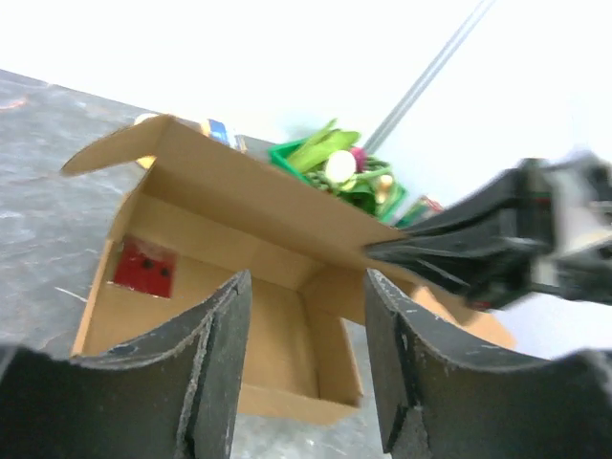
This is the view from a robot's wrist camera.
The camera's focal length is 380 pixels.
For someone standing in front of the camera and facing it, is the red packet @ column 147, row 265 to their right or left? right
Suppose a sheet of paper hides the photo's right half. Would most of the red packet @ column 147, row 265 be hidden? no
